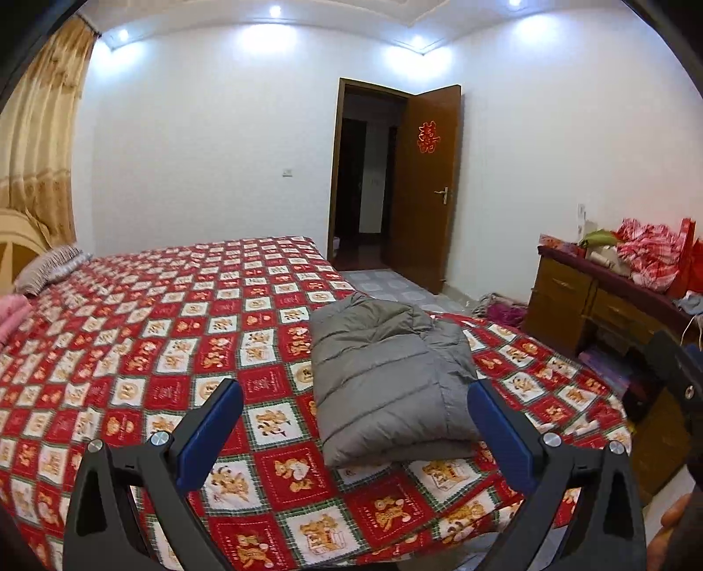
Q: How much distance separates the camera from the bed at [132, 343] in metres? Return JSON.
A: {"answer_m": 0.48}
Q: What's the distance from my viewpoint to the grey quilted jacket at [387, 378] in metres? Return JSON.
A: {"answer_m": 0.35}
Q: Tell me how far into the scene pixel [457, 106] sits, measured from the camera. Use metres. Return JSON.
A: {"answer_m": 1.72}
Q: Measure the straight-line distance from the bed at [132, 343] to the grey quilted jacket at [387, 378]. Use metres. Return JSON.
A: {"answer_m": 0.59}
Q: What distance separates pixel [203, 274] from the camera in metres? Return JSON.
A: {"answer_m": 0.92}
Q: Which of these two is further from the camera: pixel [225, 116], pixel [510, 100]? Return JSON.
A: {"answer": "pixel [225, 116]"}
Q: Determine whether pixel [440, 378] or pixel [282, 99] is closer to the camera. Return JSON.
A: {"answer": "pixel [440, 378]"}
